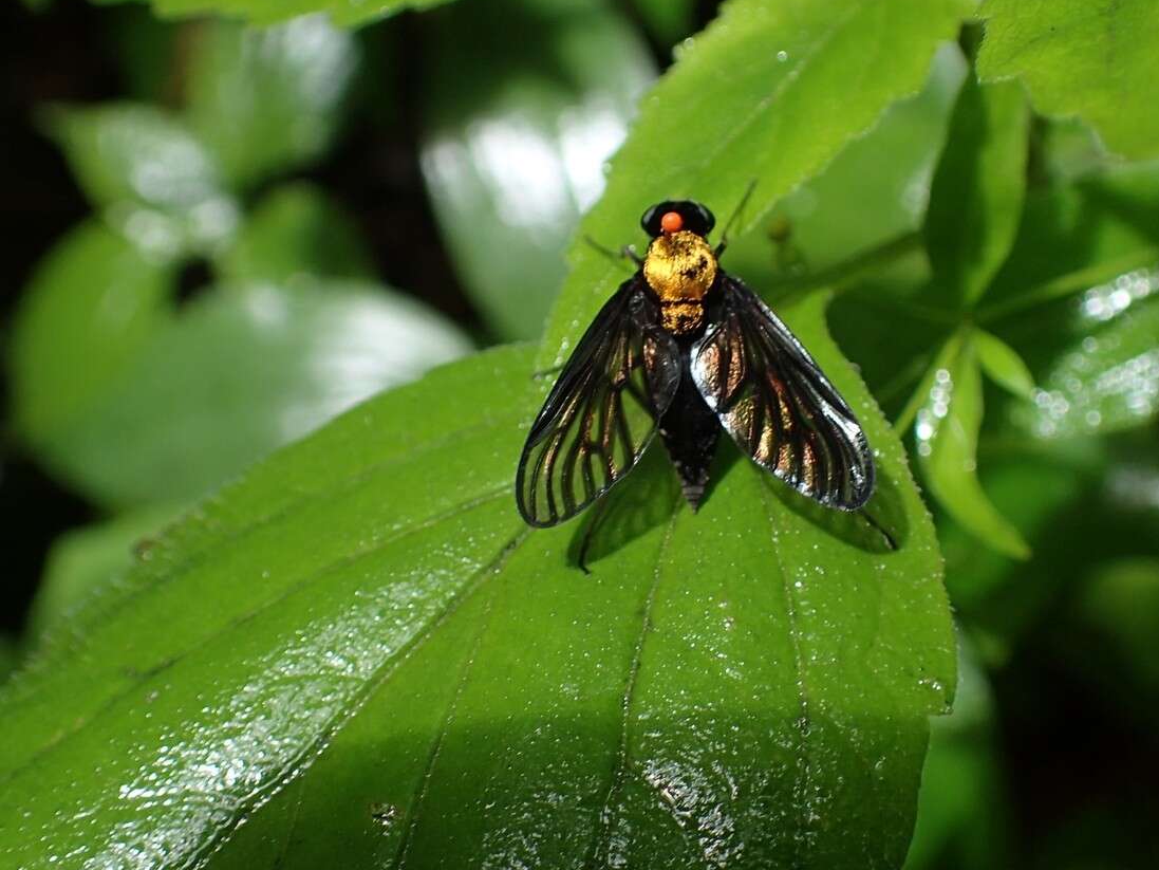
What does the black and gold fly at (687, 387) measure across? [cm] Somewhere near 1.1 centimeters.
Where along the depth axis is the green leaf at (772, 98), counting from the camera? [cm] It's 5.8 centimeters away.
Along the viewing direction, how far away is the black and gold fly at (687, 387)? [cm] Estimated at 6.2 centimeters.
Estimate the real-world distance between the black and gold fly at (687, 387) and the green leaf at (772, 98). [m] The distance is about 0.011 meters.
